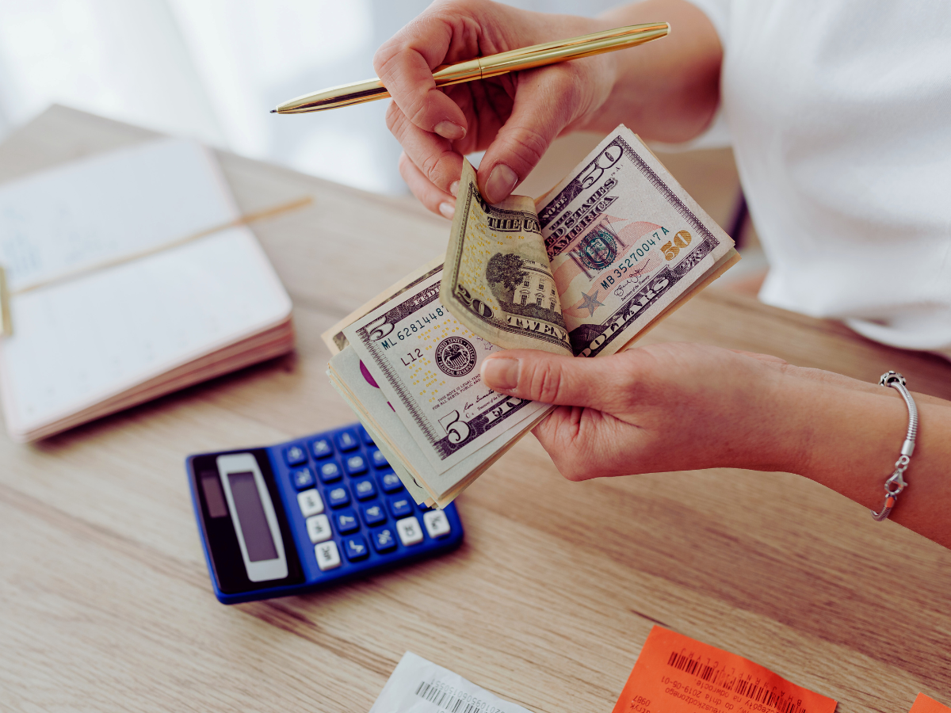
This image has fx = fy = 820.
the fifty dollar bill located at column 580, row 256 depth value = 34 cm
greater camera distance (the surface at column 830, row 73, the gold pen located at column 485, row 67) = the surface at column 830, row 73
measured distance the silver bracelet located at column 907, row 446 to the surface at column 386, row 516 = 20 cm
